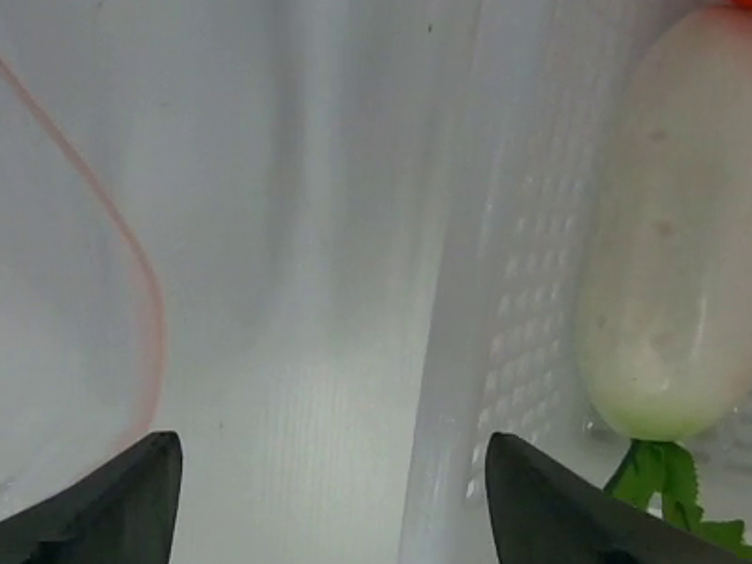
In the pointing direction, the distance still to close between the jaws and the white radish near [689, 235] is 7.3 cm.
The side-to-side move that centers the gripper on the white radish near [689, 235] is 9.9 cm to the right.
